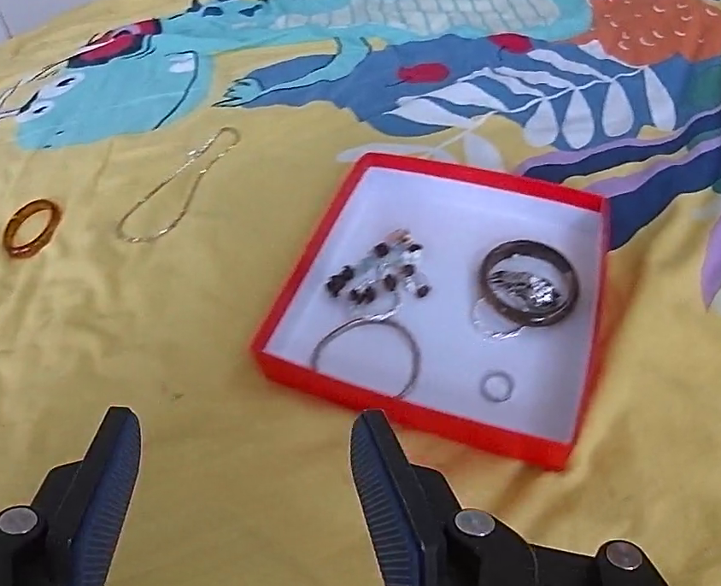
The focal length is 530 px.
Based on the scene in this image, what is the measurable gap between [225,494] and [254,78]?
51.8cm

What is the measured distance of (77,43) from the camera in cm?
89.8

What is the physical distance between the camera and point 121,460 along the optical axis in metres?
0.09

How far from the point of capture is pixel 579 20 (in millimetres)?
632

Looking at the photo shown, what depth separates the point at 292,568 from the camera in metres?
0.26

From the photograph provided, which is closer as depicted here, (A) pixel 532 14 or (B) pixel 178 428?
(B) pixel 178 428

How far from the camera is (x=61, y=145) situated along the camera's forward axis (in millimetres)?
584

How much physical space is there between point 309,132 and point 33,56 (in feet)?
2.77

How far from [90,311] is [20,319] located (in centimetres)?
7.6

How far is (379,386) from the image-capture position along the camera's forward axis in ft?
1.09

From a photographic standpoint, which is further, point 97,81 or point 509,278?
point 97,81

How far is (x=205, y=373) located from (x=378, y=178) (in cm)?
21.5

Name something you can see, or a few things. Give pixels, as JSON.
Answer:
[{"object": "silver chain", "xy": [174, 200]}, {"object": "dark bangle", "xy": [529, 285]}, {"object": "beaded bracelet", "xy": [377, 277]}, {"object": "small ring", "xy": [496, 385]}, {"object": "thin hoop", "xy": [366, 358]}, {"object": "amber bangle", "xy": [33, 227]}]

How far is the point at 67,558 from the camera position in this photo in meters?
0.06

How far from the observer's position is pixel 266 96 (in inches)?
23.01

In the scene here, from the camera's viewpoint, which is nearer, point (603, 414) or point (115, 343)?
point (603, 414)

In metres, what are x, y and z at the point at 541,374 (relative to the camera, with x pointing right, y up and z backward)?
(0.118, -0.051, -0.325)

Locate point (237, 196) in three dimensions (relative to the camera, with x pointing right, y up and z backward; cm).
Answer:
(-11.2, 9.0, -47.1)
